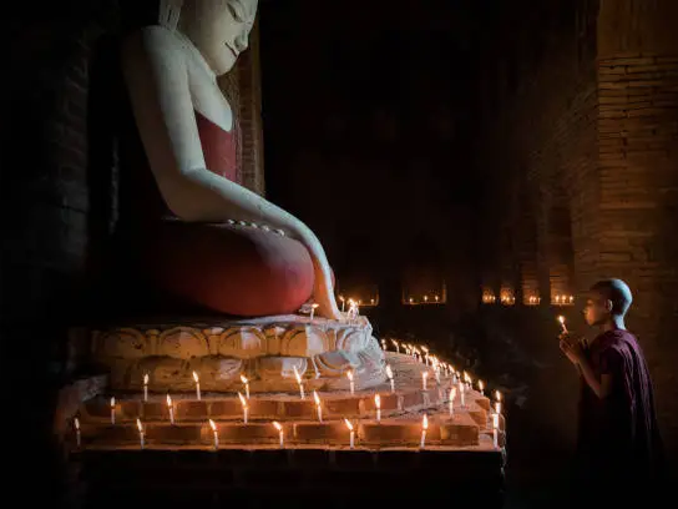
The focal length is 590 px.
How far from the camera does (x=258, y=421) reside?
2346mm

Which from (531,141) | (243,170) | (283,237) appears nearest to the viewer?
(283,237)

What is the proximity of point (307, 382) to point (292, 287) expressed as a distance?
0.44m

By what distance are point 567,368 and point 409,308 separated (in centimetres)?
558

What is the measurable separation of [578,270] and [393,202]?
6417 mm

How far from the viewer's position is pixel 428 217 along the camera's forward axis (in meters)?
12.3

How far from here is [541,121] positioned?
831 centimetres

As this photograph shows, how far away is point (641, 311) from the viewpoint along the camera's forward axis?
18.1ft

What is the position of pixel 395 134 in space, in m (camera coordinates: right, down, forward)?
(1.18, -2.50, 12.27)

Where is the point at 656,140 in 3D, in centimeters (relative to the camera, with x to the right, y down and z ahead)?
(299, -107, 559)

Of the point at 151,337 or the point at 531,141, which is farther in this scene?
the point at 531,141

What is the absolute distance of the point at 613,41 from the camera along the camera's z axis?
5.69m

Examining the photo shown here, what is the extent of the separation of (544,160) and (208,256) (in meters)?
6.76

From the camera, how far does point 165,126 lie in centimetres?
289

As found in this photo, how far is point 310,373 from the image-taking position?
2.49 m

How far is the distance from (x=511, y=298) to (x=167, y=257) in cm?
889

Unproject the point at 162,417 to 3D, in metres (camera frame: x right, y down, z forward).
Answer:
(-0.71, 0.65, 2.36)

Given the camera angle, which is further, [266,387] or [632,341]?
[632,341]

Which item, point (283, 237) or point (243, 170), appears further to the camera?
point (243, 170)

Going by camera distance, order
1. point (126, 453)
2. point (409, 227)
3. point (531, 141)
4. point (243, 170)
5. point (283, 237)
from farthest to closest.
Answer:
1. point (409, 227)
2. point (531, 141)
3. point (243, 170)
4. point (283, 237)
5. point (126, 453)

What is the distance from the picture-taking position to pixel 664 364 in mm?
5501

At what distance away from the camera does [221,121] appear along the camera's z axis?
351 centimetres

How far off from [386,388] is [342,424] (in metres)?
0.38
